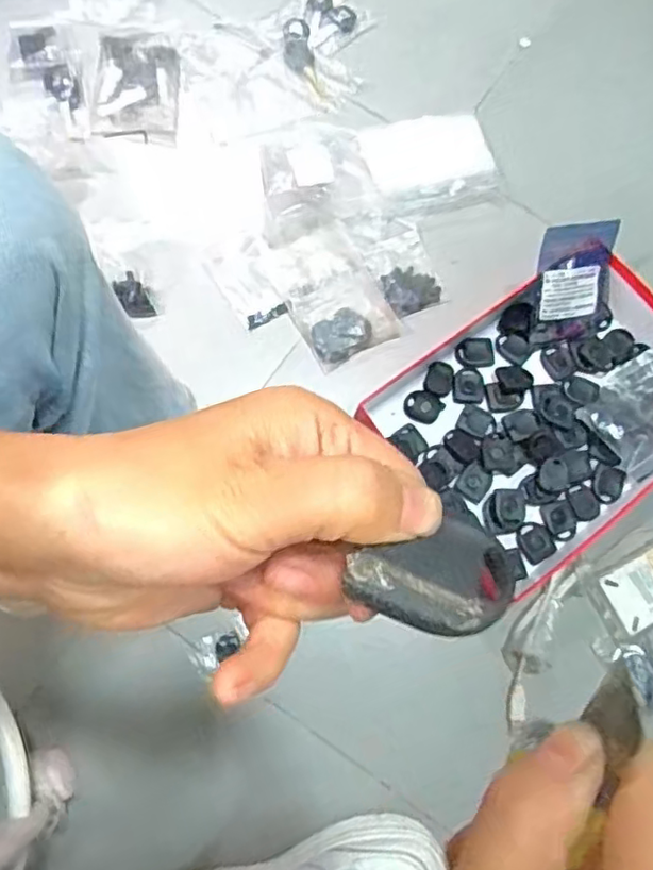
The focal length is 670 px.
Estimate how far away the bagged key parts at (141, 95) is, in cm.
75.1
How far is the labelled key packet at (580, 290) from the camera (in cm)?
69.0
